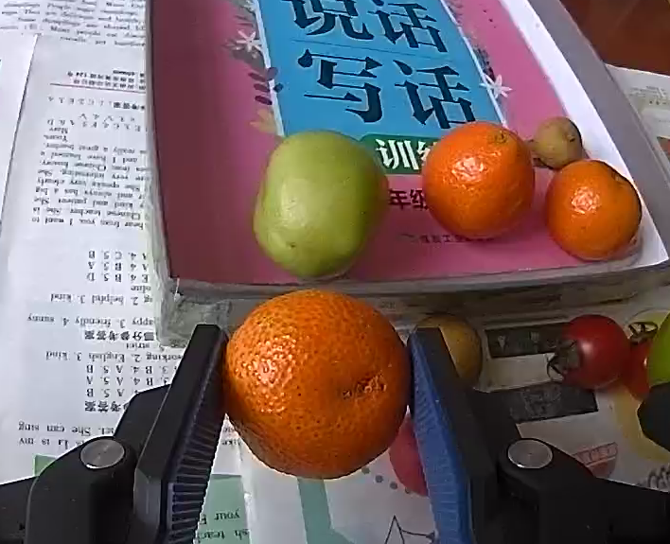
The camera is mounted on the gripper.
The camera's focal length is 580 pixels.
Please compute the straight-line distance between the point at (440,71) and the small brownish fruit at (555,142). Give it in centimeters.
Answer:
Roughly 6.6 cm in a straight line.
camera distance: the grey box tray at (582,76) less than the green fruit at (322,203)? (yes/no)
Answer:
no
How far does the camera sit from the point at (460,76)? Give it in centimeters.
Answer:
Somewhere near 26.8 cm.
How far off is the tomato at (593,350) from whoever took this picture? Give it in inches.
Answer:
About 7.9 in from the camera.
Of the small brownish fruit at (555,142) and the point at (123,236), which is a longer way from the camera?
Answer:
I'd go with the small brownish fruit at (555,142).
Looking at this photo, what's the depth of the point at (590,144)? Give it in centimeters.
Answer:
Depth: 28.2 cm.
